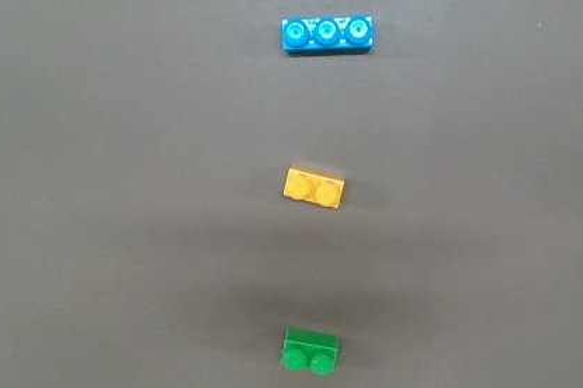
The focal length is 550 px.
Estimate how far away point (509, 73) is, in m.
0.606
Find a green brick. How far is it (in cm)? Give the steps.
Pixel: (312, 349)
Edge pixels: (283, 347), (335, 355)
Size in pixels = √((335 − 283)² + (355 − 347)²) = 53 px
True size ≈ 6.2 cm
Distance from the camera = focal length × true size ÷ size in pixels = 550 × 6.2 ÷ 53 = 64.3 cm
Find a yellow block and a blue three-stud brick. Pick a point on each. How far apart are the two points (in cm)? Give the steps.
Yellow block: pixel (305, 186), depth ≈ 59.7 cm
Blue three-stud brick: pixel (330, 33), depth ≈ 55.8 cm
Offset across the image ≈ 15.8 cm
Depth offset = 59.7 − 55.8 = 3.9 cm
Distance = √(offset across the image² + depth offset²) = √(15.8² + 3.9²) = 16.3 cm
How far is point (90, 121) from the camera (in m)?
0.621
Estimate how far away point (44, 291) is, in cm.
66.6
